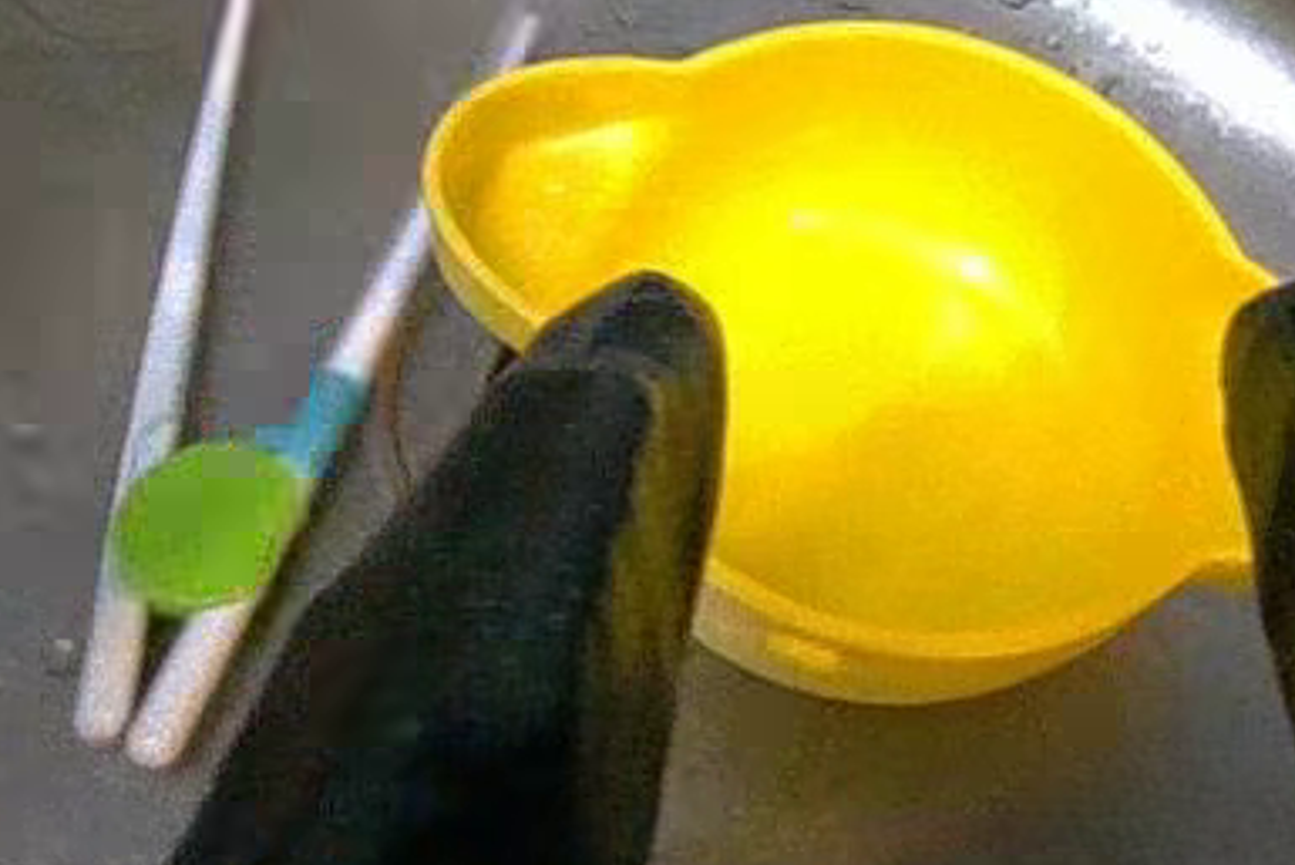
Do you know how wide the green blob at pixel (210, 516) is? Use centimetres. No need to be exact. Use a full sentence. The span of the green blob at pixel (210, 516) from edge to edge is 2 cm.
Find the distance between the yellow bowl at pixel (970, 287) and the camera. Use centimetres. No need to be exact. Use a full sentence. The range from the camera to the yellow bowl at pixel (970, 287) is 23 cm.
